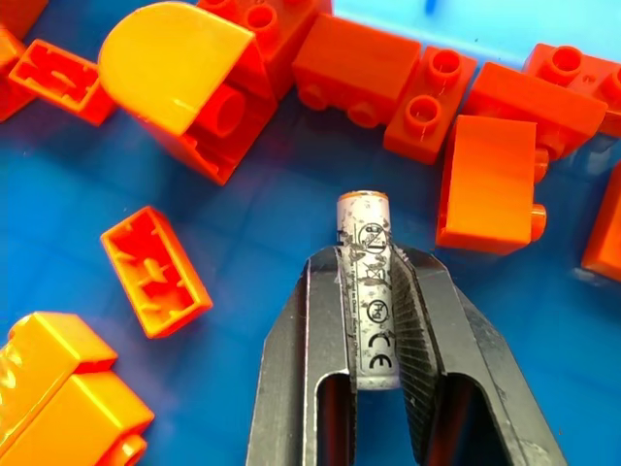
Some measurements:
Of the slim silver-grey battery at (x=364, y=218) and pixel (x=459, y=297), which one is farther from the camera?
the slim silver-grey battery at (x=364, y=218)

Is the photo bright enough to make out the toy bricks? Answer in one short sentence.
Yes, the scene is well lit and the bricks are easy to see.

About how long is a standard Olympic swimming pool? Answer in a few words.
50 metres

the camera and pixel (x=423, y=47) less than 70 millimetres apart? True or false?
false

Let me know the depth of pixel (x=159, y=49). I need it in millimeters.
around 93 millimetres

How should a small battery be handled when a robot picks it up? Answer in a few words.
Grip gently, without crushing or puncturing it.

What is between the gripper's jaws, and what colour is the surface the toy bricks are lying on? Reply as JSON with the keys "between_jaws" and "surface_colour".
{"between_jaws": "battery", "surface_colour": "blue"}

